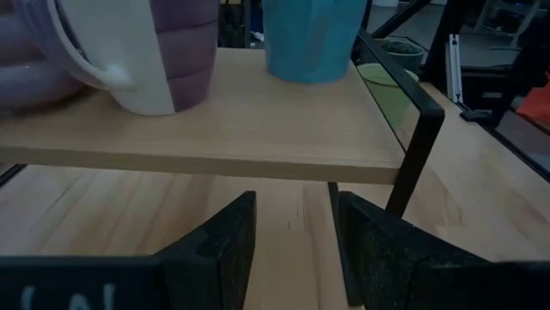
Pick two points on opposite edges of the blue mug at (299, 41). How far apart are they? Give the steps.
Actual size: about 6.9 cm
Edges: (265, 41), (353, 41)
Apparent size = 353 - 265 = 88 px
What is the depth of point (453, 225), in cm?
30.2
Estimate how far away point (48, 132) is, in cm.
15.3
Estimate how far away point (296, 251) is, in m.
0.264
